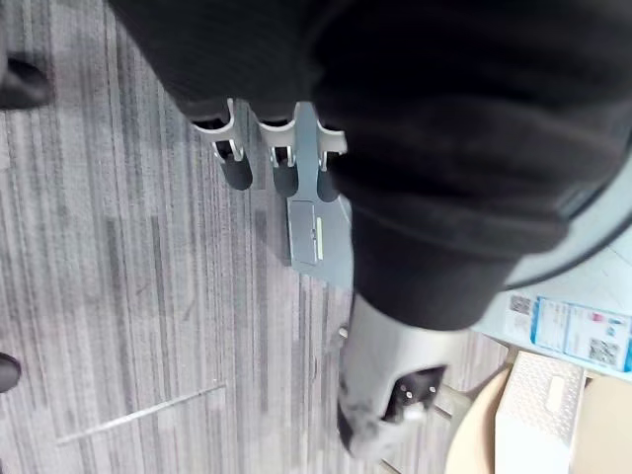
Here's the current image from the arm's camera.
When you look at this picture and think about how far things are from the camera, which would you say is nearer, the spot at 213,131 or the spot at 372,324? -> The spot at 372,324.
From this vantage point, how far off is the spot at 317,77? No need to be exact. -> Roughly 51 millimeters.
Along the viewing direction, how far away is the spot at 14,67? No need to be exact. -> About 397 millimeters.
Need the camera-distance difference: the spot at 279,335 minus the spot at 473,262. No need to be exact. -> It's 737 millimeters farther away.
How much distance separates the camera from the spot at 236,385? No need to be exact. -> 731 millimeters, roughly.
